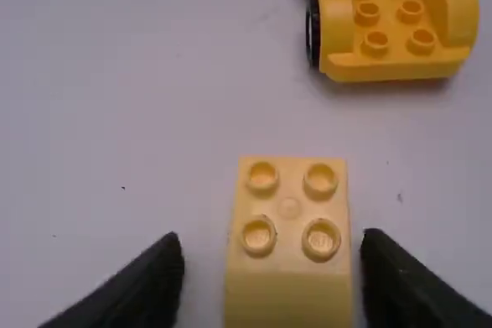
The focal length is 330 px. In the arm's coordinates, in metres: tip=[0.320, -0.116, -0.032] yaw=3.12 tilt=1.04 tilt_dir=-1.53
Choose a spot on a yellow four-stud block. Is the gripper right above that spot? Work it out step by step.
Yellow four-stud block: at (290, 285)
Going straight down, the gripper lands at: (273, 248)
Error right in the picture ≈ 0.005 m
Error up in the picture ≈ -0.012 m
Picture right, in the arm's axes = (cos(yaw), sin(yaw)) = (cos(3.12), sin(3.12)) = (-1.000, 0.022)
Picture up, in the arm's axes = (-sin(yaw), cos(yaw)) = (-0.022, -1.000)
Move = error right * picture right + error up * picture up = 0.005 * (-1.000, 0.022) + (-0.012) * (-0.022, -1.000) = (-0.005, 0.012) m
Target = tip + move = (0.320, -0.116) + (-0.005, 0.012) = (0.315, -0.104) m
Length of the move = sqrt((-0.005)^2 + 0.012^2) = 0.013 m
Lined up (within 0.02 m)? 0.013 < 0.02, so yes
